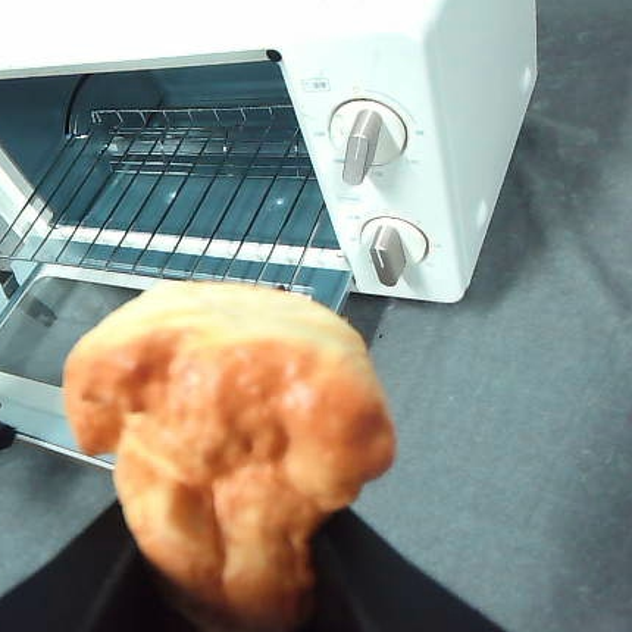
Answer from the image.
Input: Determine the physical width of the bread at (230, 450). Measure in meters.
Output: 0.038m
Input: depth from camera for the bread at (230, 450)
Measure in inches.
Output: 3.3in
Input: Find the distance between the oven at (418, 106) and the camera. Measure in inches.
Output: 11.1in
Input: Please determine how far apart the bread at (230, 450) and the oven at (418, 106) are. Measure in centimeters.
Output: 24.2cm
